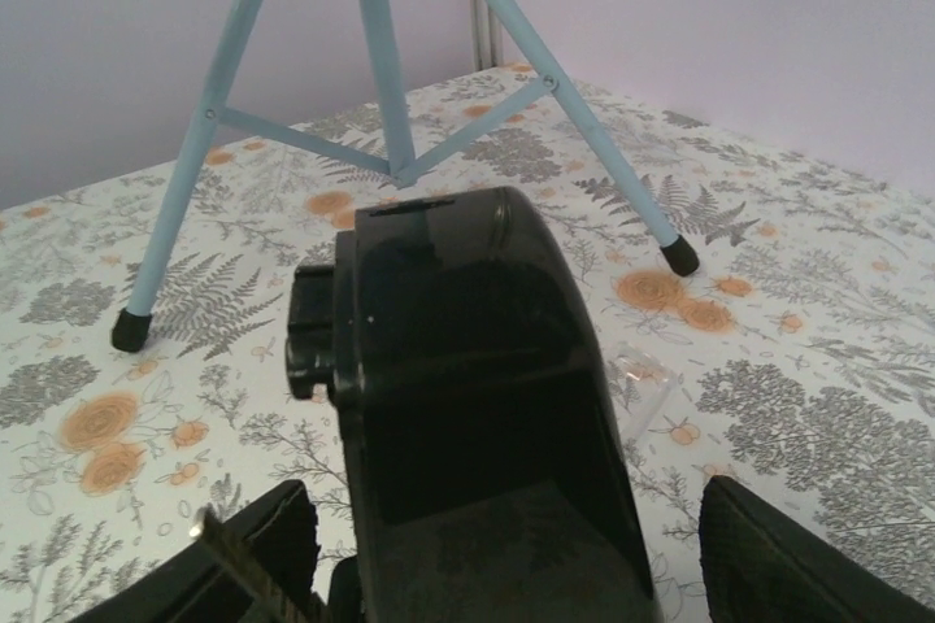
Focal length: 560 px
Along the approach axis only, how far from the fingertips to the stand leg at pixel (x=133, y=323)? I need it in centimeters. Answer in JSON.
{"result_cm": 23.0}
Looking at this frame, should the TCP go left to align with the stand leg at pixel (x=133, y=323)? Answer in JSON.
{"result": true}
